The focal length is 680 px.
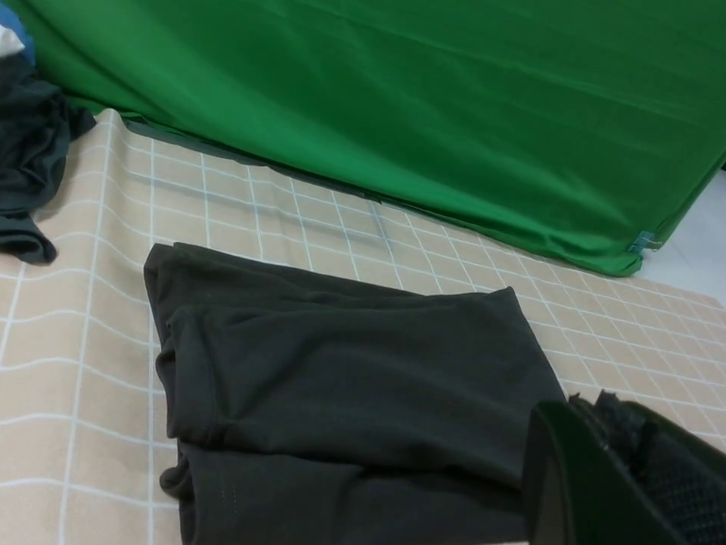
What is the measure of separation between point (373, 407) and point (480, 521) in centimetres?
10.1

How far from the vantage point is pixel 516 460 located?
0.479m

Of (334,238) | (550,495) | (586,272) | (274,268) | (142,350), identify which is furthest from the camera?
(586,272)

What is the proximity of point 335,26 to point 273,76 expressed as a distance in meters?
0.076

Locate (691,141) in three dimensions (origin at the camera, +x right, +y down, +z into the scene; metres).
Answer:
(0.382, -0.153, 0.825)

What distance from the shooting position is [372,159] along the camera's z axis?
0.745 m

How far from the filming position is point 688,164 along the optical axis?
85.1 centimetres

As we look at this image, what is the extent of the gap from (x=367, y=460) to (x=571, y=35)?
492 millimetres

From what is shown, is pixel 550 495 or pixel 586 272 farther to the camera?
pixel 586 272

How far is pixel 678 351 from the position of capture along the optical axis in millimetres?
818

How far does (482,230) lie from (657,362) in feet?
0.784

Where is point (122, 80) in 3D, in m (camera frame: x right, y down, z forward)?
(-0.221, -0.177, 0.623)

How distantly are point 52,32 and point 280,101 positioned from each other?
0.215m

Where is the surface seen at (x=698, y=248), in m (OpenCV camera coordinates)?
(0.544, -0.038, 1.150)

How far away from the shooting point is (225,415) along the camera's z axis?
0.392 meters

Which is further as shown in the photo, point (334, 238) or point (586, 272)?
point (586, 272)

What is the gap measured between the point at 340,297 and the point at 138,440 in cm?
22.1

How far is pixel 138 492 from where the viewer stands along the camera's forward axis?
36.4cm

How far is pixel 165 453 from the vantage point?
39.3 cm

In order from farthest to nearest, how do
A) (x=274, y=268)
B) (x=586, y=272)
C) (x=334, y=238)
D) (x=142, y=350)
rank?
(x=586, y=272) > (x=334, y=238) > (x=274, y=268) > (x=142, y=350)

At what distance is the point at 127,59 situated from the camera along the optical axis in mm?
613

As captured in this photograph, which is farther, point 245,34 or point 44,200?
point 245,34

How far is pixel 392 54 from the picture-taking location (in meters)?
0.674
